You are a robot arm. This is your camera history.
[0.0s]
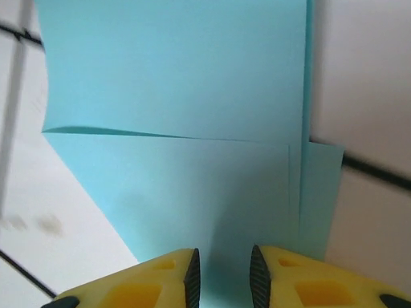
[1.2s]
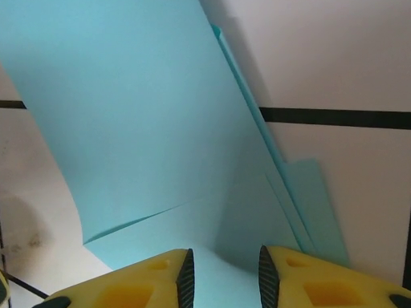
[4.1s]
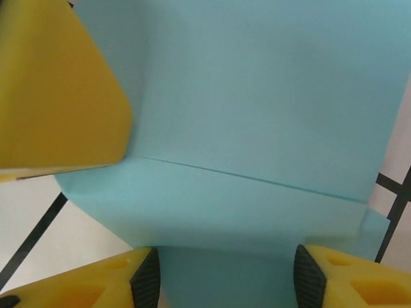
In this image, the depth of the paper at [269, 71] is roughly 0.100 m.
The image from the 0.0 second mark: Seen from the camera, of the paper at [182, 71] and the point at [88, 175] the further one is the point at [88, 175].
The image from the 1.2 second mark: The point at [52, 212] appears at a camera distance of 0.154 m.
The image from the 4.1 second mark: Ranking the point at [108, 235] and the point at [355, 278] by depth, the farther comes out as the point at [108, 235].
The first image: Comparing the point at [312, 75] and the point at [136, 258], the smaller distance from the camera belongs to the point at [312, 75].
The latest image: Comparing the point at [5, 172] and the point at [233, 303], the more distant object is the point at [233, 303].
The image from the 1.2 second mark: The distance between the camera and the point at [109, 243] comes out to 0.134 m.
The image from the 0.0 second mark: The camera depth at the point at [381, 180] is 0.076 m.
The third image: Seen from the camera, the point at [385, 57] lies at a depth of 0.103 m.
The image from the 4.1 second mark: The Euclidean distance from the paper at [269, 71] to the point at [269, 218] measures 0.046 m.
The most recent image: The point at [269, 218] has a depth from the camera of 0.096 m.
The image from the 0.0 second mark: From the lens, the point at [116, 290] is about 0.071 m away.
